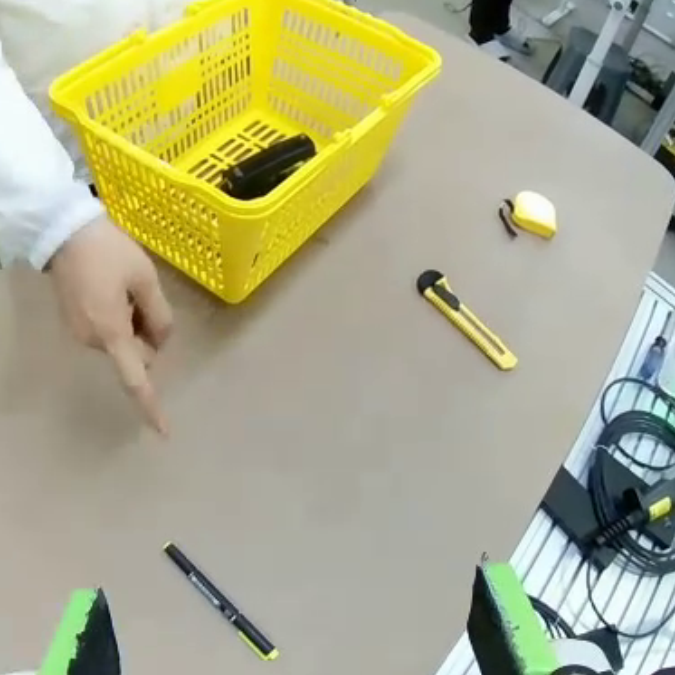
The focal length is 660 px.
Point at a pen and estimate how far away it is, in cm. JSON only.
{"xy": [219, 603], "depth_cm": 53.0}
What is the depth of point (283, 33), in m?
0.719
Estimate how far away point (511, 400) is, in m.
0.651
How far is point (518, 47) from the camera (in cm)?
260.4
